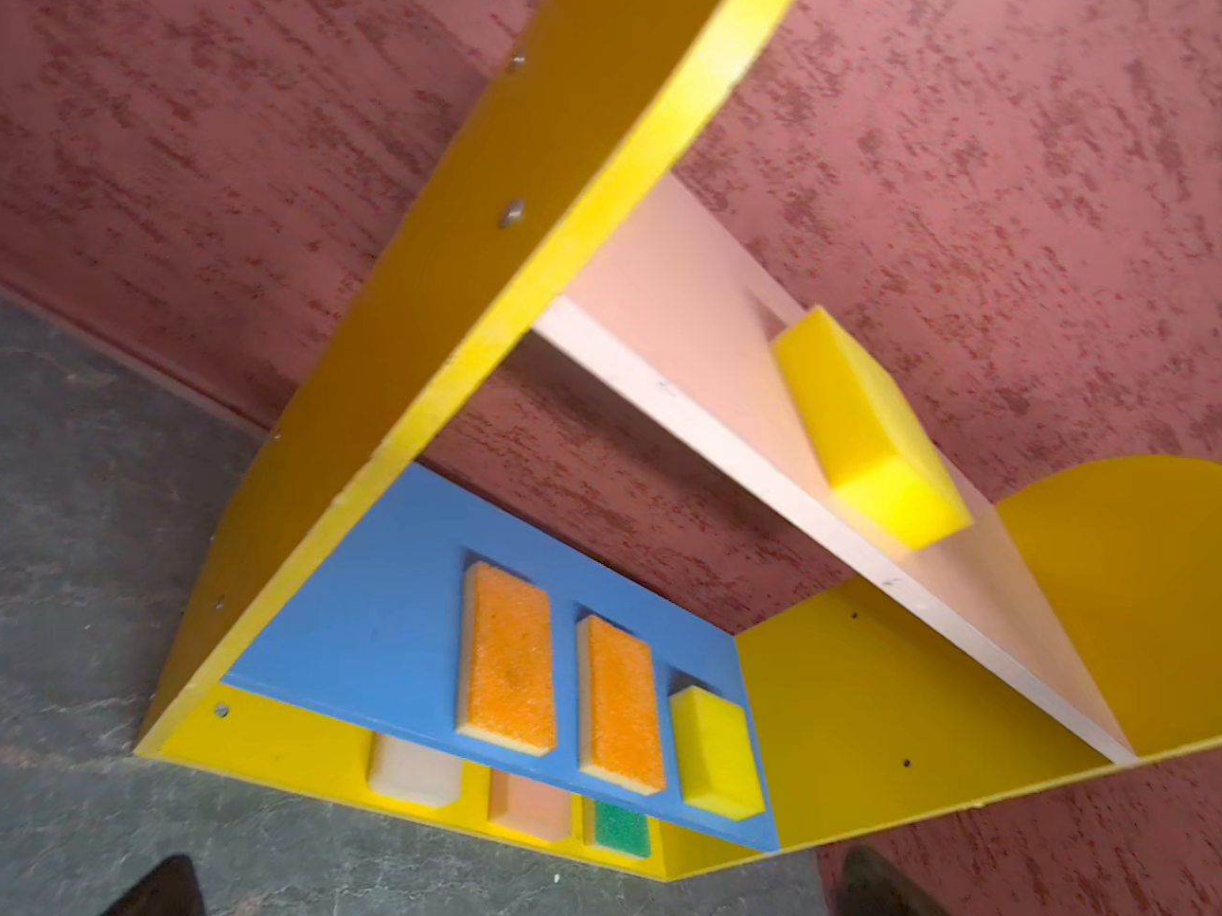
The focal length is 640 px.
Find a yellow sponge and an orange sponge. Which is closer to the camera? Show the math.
Yellow sponge: pixel (876, 456), depth ≈ 24.1 cm
Orange sponge: pixel (504, 688), depth ≈ 42.4 cm
Compare the depths: 24.1 < 42.4
Answer: yellow sponge
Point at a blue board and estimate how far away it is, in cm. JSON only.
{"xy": [359, 653], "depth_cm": 39.1}
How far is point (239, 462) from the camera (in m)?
0.577
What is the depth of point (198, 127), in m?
0.440
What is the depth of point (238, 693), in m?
0.465
